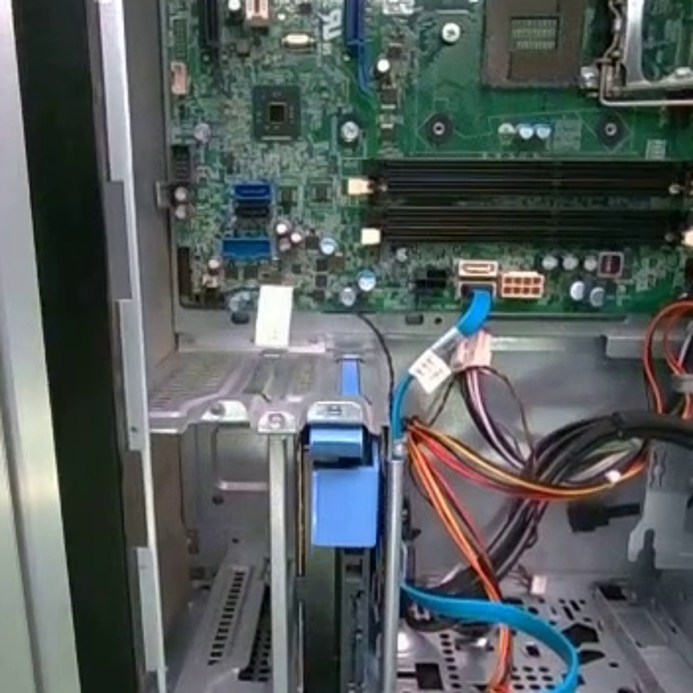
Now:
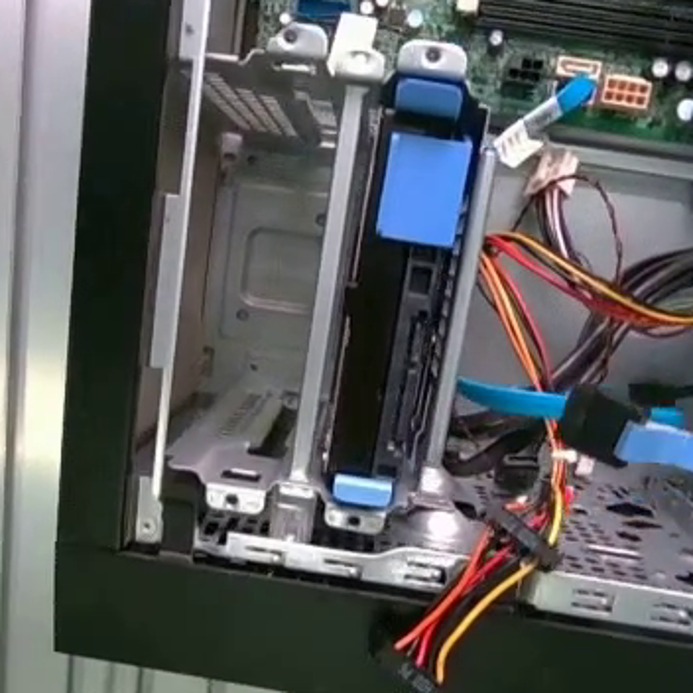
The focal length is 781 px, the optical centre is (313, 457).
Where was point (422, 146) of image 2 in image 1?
[337, 476]
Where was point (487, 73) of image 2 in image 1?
[398, 278]
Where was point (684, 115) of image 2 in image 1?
[576, 295]
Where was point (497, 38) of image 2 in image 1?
[402, 256]
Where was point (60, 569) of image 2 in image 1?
out of view
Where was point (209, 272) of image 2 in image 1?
[182, 467]
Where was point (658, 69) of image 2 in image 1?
[548, 263]
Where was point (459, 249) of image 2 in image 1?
[382, 539]
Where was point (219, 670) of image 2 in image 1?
out of view
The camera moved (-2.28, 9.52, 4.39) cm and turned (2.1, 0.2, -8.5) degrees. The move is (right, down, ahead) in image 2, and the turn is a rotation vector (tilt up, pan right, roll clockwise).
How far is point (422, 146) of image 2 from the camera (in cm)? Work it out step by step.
In image 1: (337, 476)
Lens distortion: small
Without the rotation = (337, 476) rotated by (-2.1, -0.2, 8.5) degrees = (329, 508)
Disparity in y = 508 − 146 = 362 px
Pixels from centre = 508 − 457 = 51 px
Depth = (focal length × move down − pixels from centre × move ahead) ÷ disparity = (781 × 9.52 − 51 × 4.39) ÷ 362 = (7435.12 − 223.89) ÷ 362 = 7211.23 ÷ 362 = 19.9 cm
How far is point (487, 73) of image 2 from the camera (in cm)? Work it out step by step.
In image 1: (398, 278)
Lens distortion: small
Without the rotation = (398, 278) rotated by (-2.1, -0.2, 8.5) degrees = (418, 322)
Disparity in y = 322 − 73 = 249 px
Pixels from centre = 322 − 457 = -135 px
Depth = (focal length × move down − pixels from centre × move ahead) ÷ disparity = (781 × 9.52 − (-135) × 4.39) ÷ 249 = (7435.12 − (-592.65)) ÷ 249 = 8027.77 ÷ 249 = 32.2 cm
